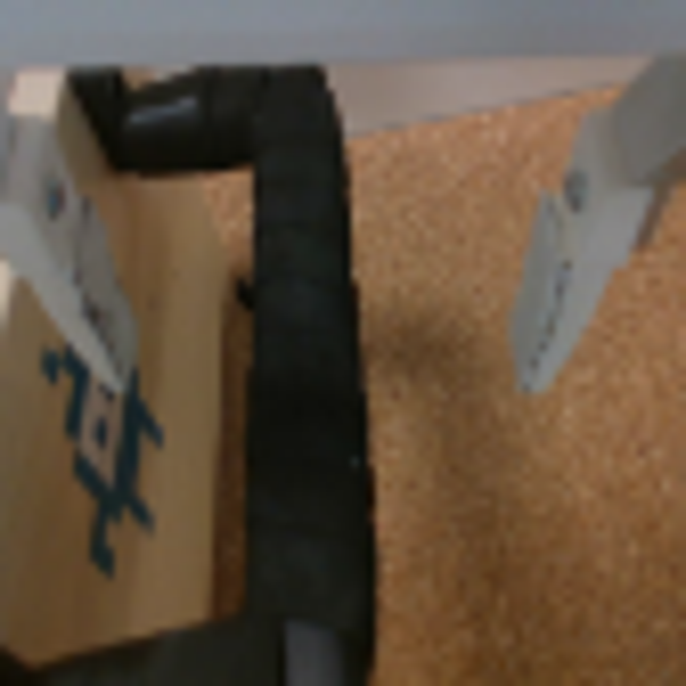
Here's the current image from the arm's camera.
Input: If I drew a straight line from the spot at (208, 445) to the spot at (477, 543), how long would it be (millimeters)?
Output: 121 millimeters
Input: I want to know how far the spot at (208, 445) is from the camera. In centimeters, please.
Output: 37.1 centimeters
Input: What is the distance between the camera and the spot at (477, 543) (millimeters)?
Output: 344 millimeters
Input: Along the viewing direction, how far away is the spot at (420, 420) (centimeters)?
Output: 38.2 centimeters
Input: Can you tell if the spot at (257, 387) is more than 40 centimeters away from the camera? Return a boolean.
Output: false
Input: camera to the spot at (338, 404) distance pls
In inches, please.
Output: 8.0 inches
